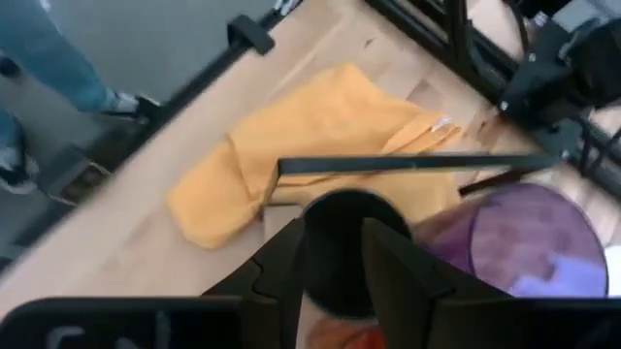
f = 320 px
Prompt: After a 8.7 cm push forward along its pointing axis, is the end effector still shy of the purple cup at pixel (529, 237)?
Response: No.

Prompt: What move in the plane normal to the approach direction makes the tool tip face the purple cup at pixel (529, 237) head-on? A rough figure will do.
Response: 12 cm right and 4 cm down.

